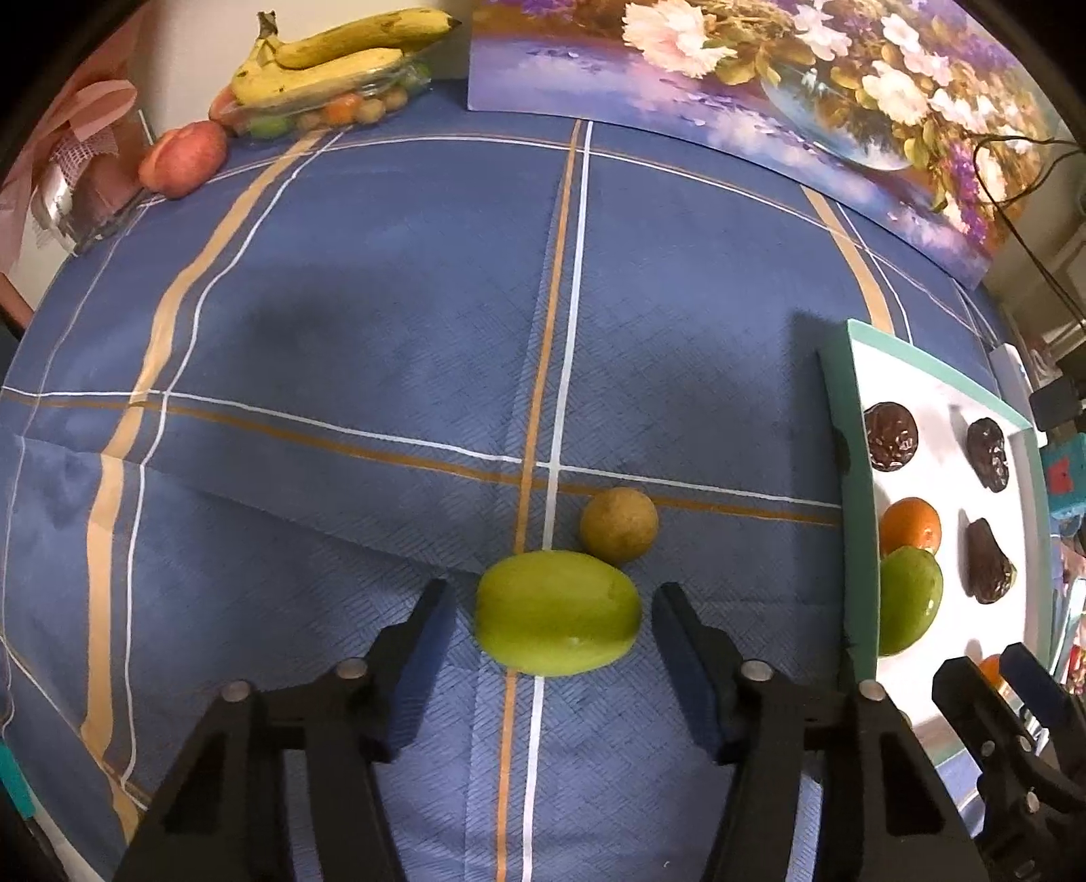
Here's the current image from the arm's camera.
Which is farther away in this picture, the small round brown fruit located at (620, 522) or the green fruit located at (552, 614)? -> The small round brown fruit.
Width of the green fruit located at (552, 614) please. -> Around 4.7 centimeters.
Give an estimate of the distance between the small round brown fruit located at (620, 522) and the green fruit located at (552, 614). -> Around 3.9 centimeters.
